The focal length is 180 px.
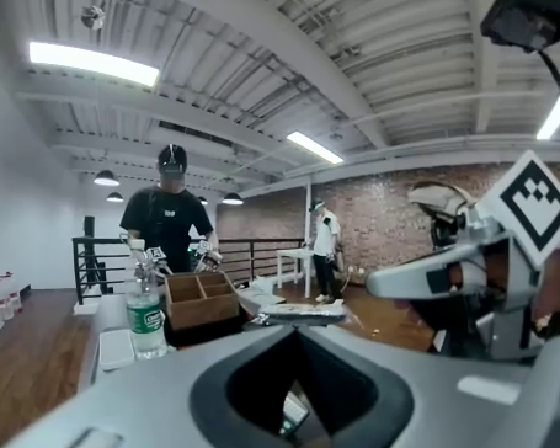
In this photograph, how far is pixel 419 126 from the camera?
8.257 feet

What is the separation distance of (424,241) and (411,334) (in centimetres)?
178.4

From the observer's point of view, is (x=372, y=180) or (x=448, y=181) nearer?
(x=448, y=181)

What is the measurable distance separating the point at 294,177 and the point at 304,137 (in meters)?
2.619

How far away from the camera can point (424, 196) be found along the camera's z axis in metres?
0.632

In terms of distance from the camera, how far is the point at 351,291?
335.0 centimetres

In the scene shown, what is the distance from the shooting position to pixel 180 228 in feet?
3.511

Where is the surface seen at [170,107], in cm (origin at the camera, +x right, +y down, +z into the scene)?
(-160.3, -170.9, 228.8)

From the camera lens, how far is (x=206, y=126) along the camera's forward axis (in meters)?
2.694

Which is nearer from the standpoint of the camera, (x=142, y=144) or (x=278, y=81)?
(x=278, y=81)

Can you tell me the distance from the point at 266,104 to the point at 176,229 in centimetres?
240.2

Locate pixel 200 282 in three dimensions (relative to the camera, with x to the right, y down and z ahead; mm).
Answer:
(-263, 188, 565)

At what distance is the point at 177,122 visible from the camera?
2453mm

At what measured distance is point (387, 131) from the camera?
9.500 feet

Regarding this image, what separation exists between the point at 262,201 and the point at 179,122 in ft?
12.167

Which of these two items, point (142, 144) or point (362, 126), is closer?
point (362, 126)

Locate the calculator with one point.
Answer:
(294, 410)

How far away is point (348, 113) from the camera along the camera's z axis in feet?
7.056
